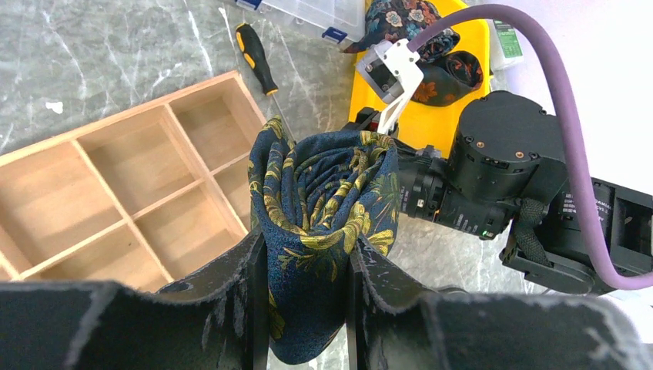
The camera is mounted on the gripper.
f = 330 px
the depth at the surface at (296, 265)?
4.3 in.

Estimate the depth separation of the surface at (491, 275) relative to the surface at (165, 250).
10.2 in.

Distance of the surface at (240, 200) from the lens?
14.5 in.

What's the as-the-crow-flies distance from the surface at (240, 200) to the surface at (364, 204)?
10.4 in.

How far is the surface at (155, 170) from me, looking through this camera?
12.9 in.

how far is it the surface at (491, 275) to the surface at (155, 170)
21.8 in.

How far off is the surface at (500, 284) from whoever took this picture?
23.3 in.

